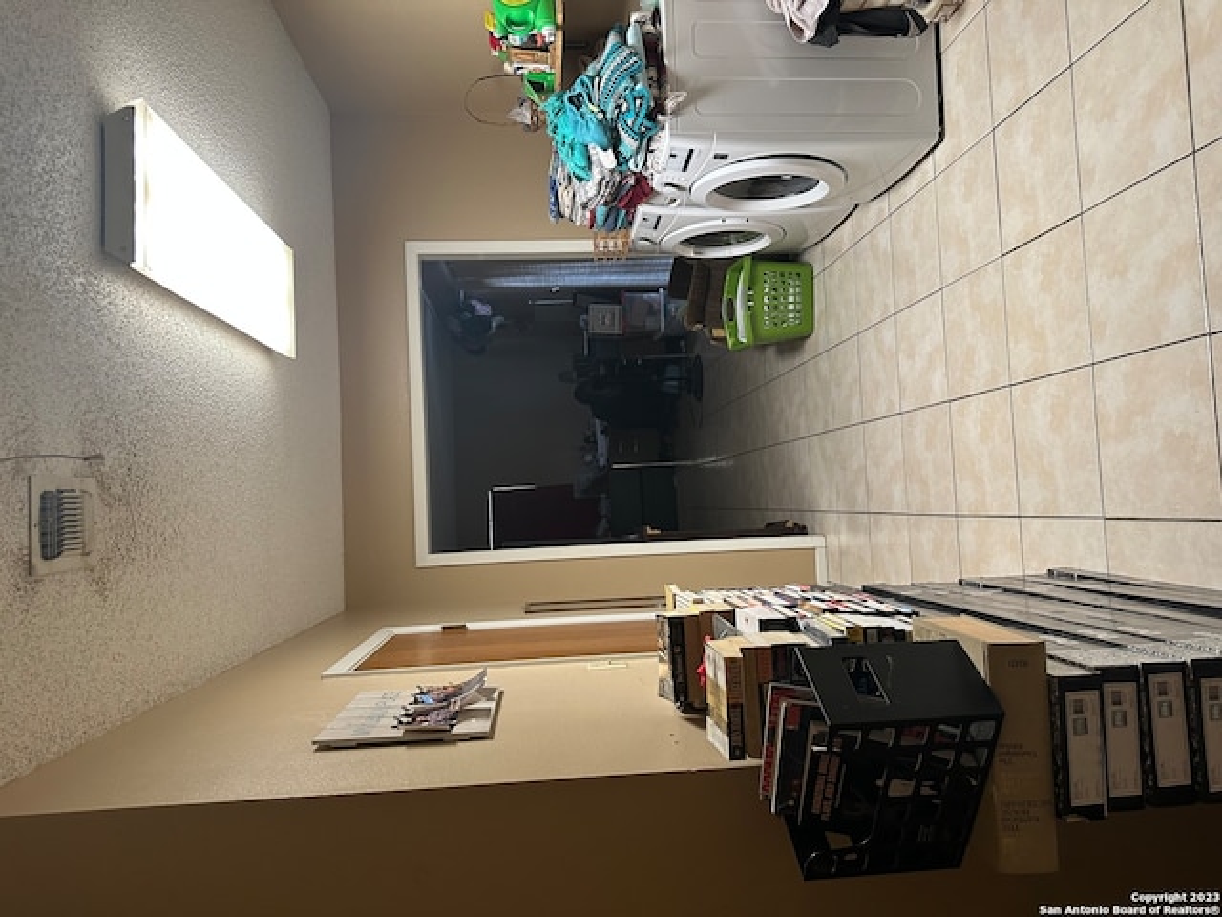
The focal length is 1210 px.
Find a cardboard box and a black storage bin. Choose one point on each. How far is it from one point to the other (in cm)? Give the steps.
Cardboard box: at (1016, 744), depth ≈ 189.3 cm
Black storage bin: at (892, 757), depth ≈ 188.5 cm
Difference in the image plane ≈ 19.6 cm
Depth difference = 189.3 - 188.5 = 0.8 cm
Straight-line distance = sqrt(difference in the image plane^2 + depth difference^2) = sqrt(19.6^2 + 0.8^2) = 19.6 cm
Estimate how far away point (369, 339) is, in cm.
512.9
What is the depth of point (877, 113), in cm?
346.5
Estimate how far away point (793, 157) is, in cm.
367.3
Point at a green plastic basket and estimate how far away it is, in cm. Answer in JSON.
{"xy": [768, 302], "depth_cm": 473.0}
